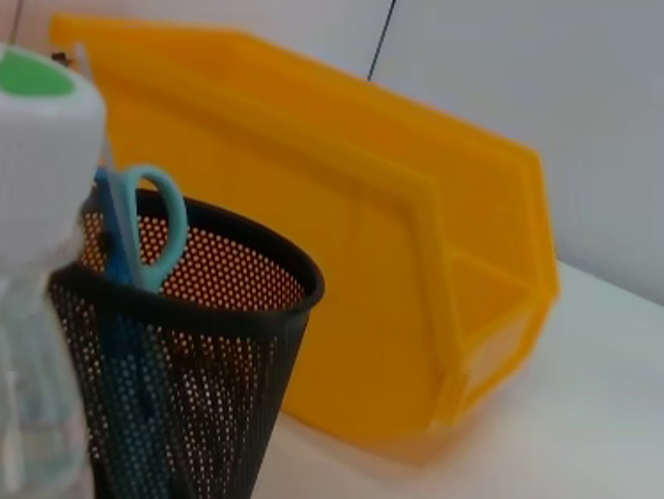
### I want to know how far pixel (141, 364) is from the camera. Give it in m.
It's about 0.286m away.

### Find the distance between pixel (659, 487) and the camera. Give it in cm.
Roughly 49.9cm from the viewpoint.

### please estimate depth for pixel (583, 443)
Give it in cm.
It's 52.0cm away.

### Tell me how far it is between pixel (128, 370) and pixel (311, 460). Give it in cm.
Looks like 16.0cm.

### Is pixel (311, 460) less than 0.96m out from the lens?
Yes.

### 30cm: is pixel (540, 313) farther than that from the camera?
Yes.

